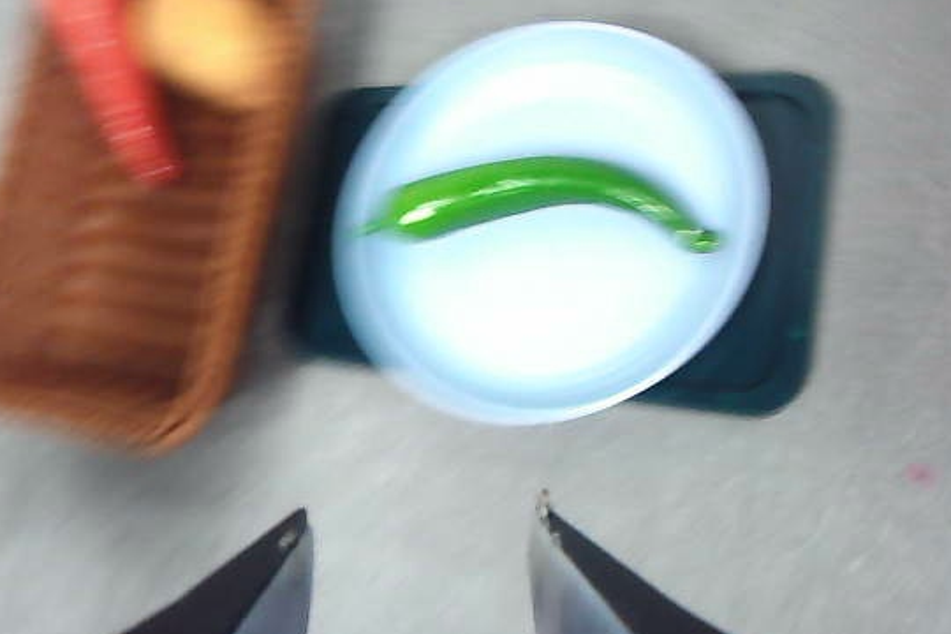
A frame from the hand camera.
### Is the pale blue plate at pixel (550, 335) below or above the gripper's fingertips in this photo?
Above.

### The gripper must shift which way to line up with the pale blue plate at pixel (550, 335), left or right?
Right.

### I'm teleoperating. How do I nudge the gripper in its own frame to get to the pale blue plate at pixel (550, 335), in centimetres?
Right by 6 cm, down by 5 cm, forward by 26 cm.

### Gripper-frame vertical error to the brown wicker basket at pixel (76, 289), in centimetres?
Down by 6 cm.

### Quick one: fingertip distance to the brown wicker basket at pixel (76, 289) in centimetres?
~44 cm.

